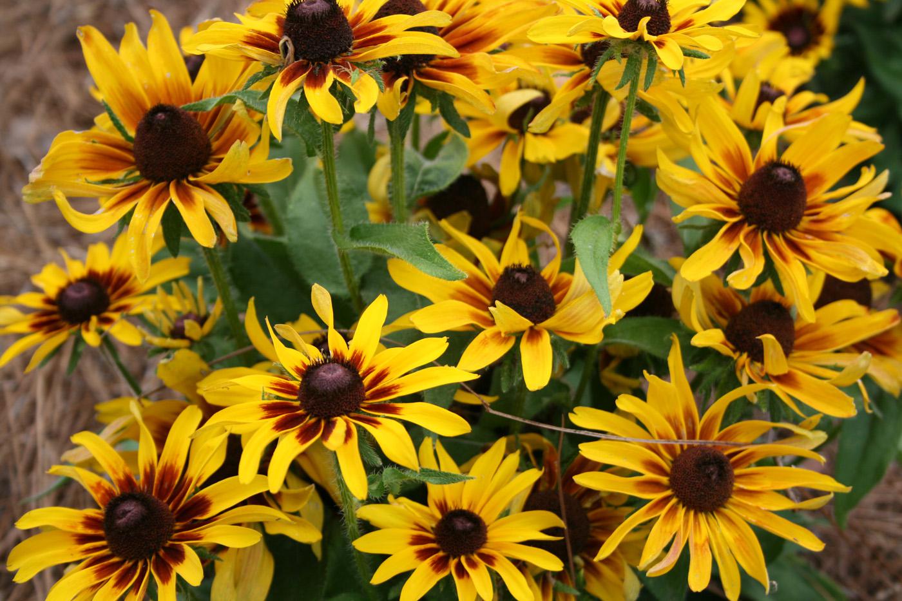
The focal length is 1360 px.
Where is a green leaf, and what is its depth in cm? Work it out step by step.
Location: (401, 247)
Edges: (350, 229), (466, 274)
Apparent span = √((466 - 350)² + (274 - 229)²) = 124 px
Real span ≈ 3.6 cm
Depth = focal length × real span / apparent span = 1360 × 3.6 / 124 = 39.5 cm
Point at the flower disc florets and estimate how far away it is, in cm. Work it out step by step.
Location: (525, 292)
Edges: (500, 274), (554, 313)
Apparent span = √((554 - 500)² + (313 - 274)²) = 67 px
Real span ≈ 1.9 cm
Depth = focal length × real span / apparent span = 1360 × 1.9 / 67 = 38.6 cm
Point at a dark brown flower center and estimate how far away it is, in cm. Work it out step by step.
Location: (169, 144)
Edges: (138, 123), (203, 167)
Apparent span = √((203 - 138)² + (167 - 123)²) = 78 px
Real span ≈ 2.3 cm
Depth = focal length × real span / apparent span = 1360 × 2.3 / 78 = 40.1 cm
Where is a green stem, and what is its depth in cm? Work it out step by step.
Location: (336, 213)
Edges: (322, 123), (358, 312)
Apparent span = √((358 - 322)² + (312 - 123)²) = 192 px
Real span ≈ 5.9 cm
Depth = focal length × real span / apparent span = 1360 × 5.9 / 192 = 41.8 cm
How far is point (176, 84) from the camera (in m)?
0.429
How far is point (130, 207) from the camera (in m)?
0.396
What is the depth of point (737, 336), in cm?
42.7
